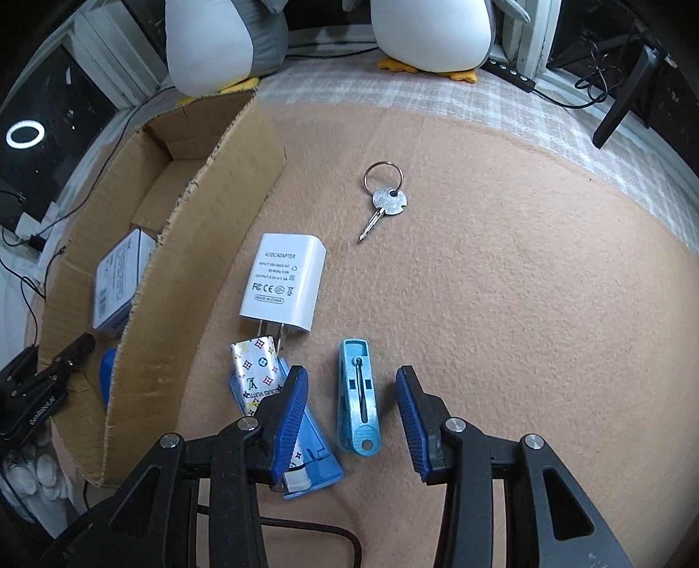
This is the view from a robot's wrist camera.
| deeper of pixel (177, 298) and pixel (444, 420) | Pixel (177, 298) |
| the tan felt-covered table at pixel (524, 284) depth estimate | 131 mm |
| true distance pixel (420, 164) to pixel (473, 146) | 50 mm |
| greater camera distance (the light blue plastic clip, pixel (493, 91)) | Pixel (493, 91) |
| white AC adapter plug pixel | (284, 282) |
